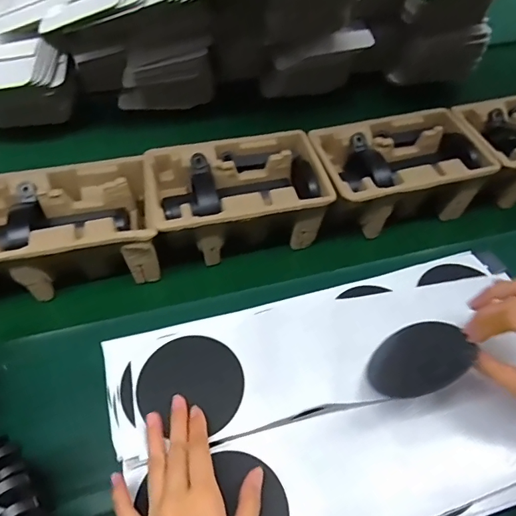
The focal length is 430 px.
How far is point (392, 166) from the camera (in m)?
0.578
